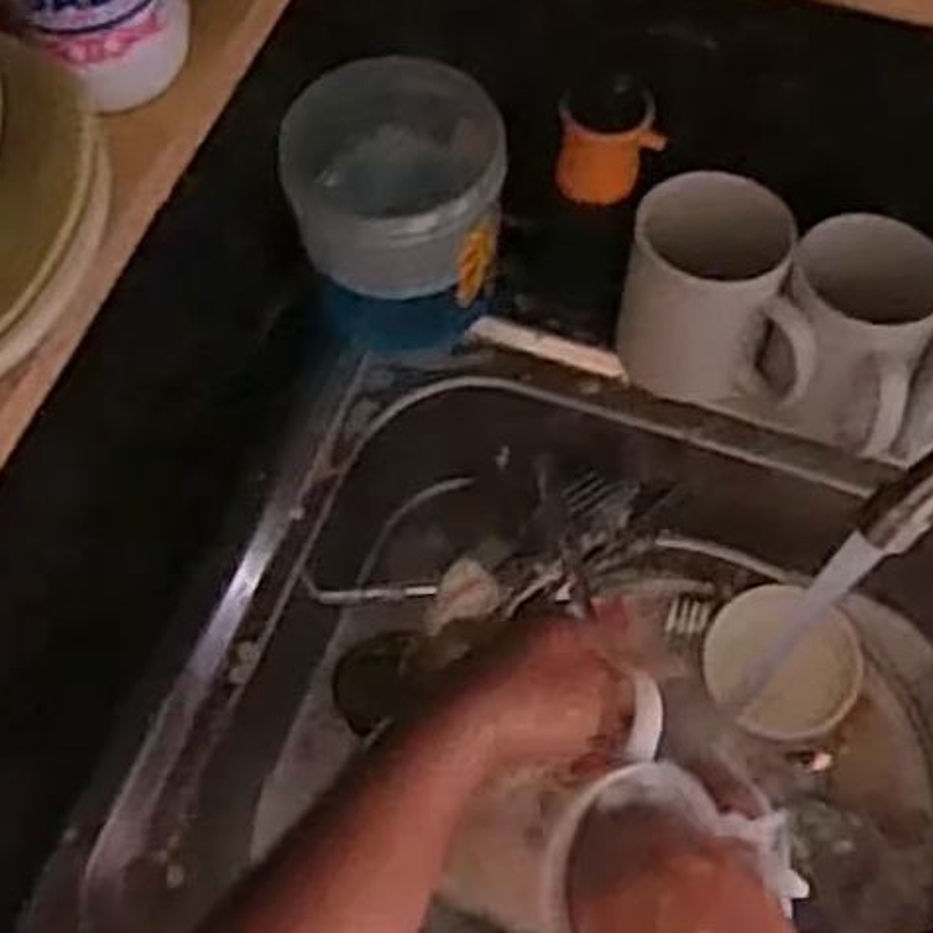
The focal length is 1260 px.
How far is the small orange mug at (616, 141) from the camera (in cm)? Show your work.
Opposite edges: (609, 74), (609, 207)
Physical size ≈ 6.9 cm
Apparent size = 207 − 74 = 133 px
Depth = focal length × physical size / apparent size = 1260 × 6.9 / 133 = 65.4 cm
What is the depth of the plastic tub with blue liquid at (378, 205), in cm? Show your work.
Opposite edges: (391, 55), (391, 351)
Physical size ≈ 15.8 cm
Apparent size = 351 − 55 = 296 px
Depth = focal length × physical size / apparent size = 1260 × 15.8 / 296 = 67.3 cm
